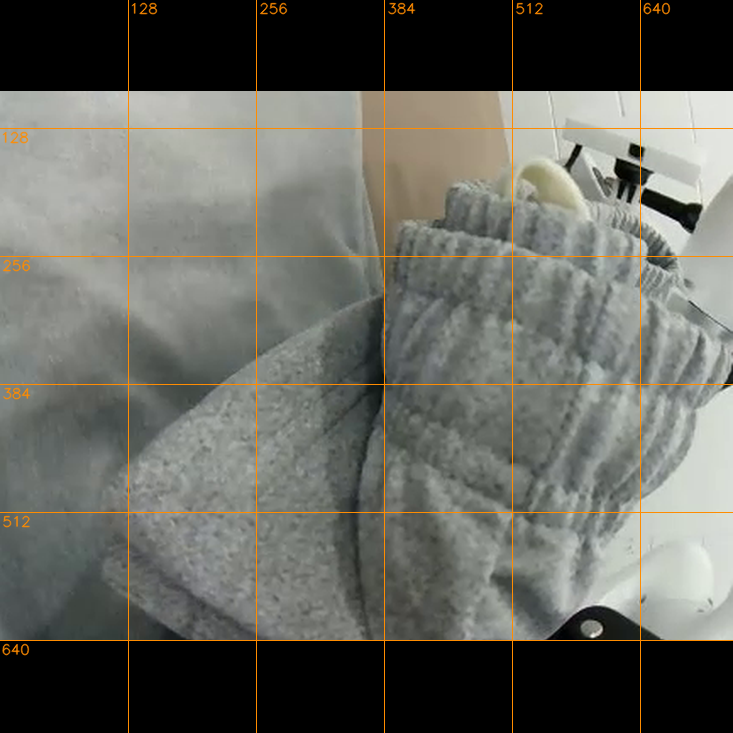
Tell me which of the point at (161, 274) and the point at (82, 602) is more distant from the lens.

point at (161, 274)

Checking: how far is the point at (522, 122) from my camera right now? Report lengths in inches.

60.4

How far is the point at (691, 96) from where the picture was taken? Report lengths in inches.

51.7

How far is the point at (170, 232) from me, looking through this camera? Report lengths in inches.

7.8

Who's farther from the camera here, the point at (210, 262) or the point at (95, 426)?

point at (210, 262)

